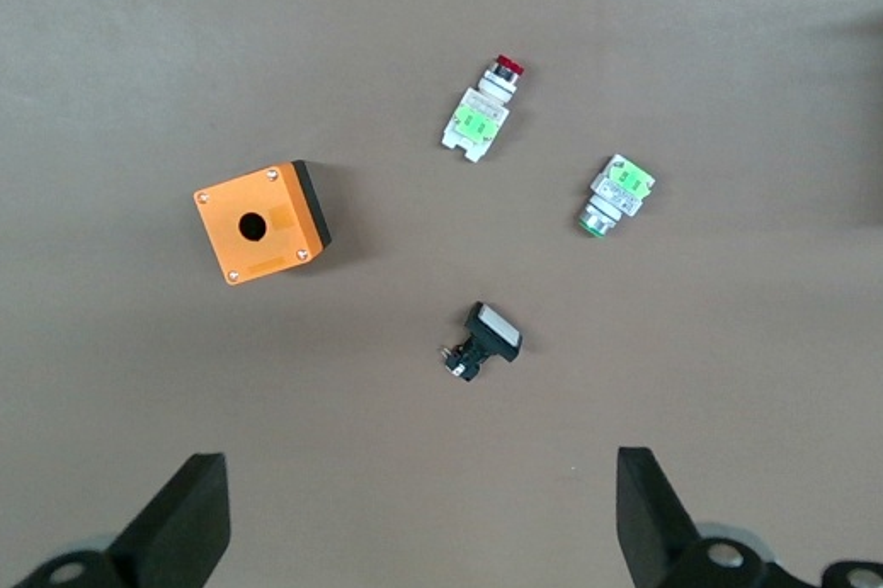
gripper move toward the orange box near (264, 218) = 14.2 cm left; 3.2 cm up; 33.0 cm forward
